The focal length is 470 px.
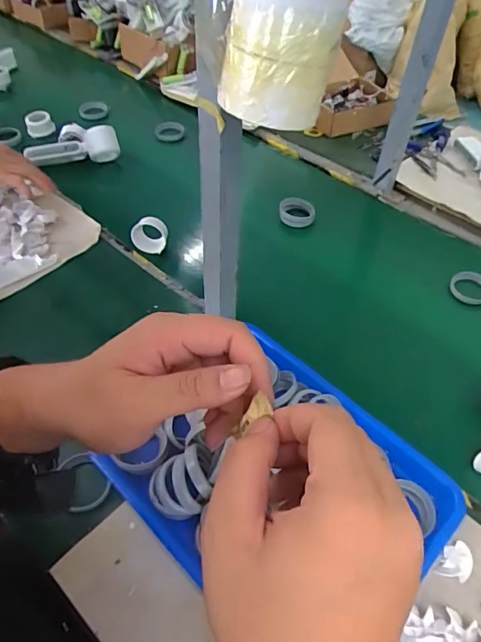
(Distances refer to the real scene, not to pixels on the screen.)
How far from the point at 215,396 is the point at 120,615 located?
304mm

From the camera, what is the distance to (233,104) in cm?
36.0

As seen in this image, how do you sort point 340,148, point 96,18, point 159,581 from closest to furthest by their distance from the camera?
point 159,581, point 340,148, point 96,18

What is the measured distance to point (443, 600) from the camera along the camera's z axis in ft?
1.428

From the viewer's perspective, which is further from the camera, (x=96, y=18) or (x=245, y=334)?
(x=96, y=18)

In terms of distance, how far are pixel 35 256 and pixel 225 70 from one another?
506 mm

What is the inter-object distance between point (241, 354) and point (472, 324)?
1.846 feet

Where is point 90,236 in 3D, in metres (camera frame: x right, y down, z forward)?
(-0.254, -0.142, 0.794)

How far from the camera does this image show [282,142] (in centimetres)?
100.6

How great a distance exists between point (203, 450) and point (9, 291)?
42.1cm

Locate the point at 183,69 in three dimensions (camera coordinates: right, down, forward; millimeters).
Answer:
(-151, -671, 1260)

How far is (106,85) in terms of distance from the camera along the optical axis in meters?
1.454

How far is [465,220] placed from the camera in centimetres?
83.4

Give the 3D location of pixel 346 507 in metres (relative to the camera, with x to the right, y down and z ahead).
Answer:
(0.039, 0.069, 0.174)

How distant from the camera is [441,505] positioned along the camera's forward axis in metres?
0.469

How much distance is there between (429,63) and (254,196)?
1.244ft

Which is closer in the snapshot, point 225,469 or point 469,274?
point 225,469

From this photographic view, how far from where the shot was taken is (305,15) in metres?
0.310

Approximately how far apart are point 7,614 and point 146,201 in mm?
785

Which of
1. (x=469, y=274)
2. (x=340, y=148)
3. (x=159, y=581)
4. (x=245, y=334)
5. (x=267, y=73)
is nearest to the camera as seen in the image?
(x=245, y=334)

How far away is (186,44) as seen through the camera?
1180 mm

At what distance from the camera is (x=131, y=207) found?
1.019 metres
